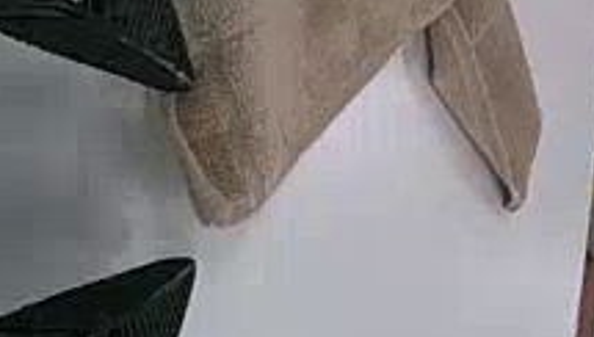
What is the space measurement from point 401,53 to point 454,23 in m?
0.041

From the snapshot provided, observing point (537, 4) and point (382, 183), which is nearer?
point (382, 183)

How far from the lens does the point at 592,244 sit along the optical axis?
2.502 m

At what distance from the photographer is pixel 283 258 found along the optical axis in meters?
0.260

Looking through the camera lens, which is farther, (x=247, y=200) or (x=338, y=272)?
(x=338, y=272)

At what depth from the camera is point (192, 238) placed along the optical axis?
0.771 feet

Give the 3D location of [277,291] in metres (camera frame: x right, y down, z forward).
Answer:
(-0.007, 0.052, 0.256)

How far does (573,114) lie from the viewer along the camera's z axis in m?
0.495

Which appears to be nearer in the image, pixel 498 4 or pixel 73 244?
pixel 73 244

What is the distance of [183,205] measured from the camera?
0.770 ft

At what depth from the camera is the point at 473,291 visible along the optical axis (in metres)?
0.359

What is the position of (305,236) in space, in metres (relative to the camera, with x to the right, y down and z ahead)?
(0.005, 0.030, 0.269)

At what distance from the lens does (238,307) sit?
244mm

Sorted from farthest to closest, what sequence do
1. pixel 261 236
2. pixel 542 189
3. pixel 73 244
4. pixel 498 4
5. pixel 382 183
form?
pixel 542 189 > pixel 498 4 > pixel 382 183 > pixel 261 236 > pixel 73 244

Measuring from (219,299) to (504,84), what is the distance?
0.756ft

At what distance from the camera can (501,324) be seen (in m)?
0.380

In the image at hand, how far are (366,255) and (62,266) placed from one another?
14.0 centimetres

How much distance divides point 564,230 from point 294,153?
0.305 metres

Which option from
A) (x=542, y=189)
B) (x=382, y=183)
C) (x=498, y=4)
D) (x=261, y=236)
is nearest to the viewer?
(x=261, y=236)

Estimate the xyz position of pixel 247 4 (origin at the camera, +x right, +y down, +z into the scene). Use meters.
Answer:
(-0.018, -0.063, 0.237)

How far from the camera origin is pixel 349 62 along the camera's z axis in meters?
0.279

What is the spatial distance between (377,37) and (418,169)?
0.083m

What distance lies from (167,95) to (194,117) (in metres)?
0.012
